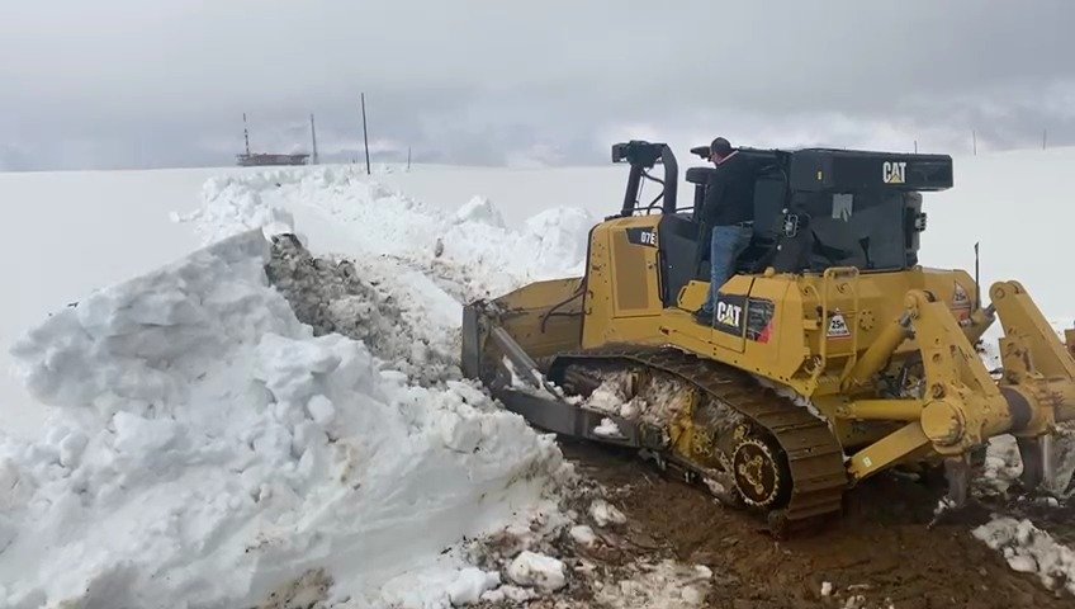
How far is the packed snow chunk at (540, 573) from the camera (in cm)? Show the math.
Edges: (506, 565), (567, 581)
Actual size ≈ 33.2 cm
Apparent size = √((567 - 506)² + (581 - 565)²) = 63 px
Focal length ≈ 920 px
Depth = focal length × actual size / apparent size = 920 × 33.2 / 63 = 484.8 cm
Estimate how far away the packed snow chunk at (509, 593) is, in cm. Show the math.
Edges: (482, 595), (536, 593)
Actual size ≈ 28.0 cm
Apparent size = √((536 - 482)² + (595 - 593)²) = 54 px
Depth = focal length × actual size / apparent size = 920 × 28.0 / 54 = 477.0 cm
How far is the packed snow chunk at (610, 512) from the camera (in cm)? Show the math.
Edges: (593, 500), (622, 524)
Actual size ≈ 23.7 cm
Apparent size = √((622 - 593)² + (524 - 500)²) = 38 px
Depth = focal length × actual size / apparent size = 920 × 23.7 / 38 = 573.8 cm
